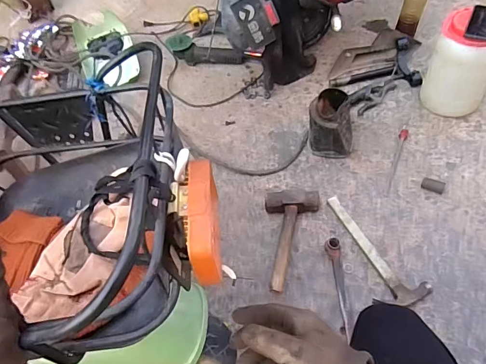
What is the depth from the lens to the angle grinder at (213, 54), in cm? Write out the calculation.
Edge pixels: (165, 40), (242, 63)
Physical size parallel to the image plane ≈ 30.8 cm
Size in the image = √((242 - 165)² + (63 - 40)²) = 80 px
Focal length ≈ 390 px
Depth = focal length · physical size / size in the image = 390 · 30.8 / 80 = 150.2 cm
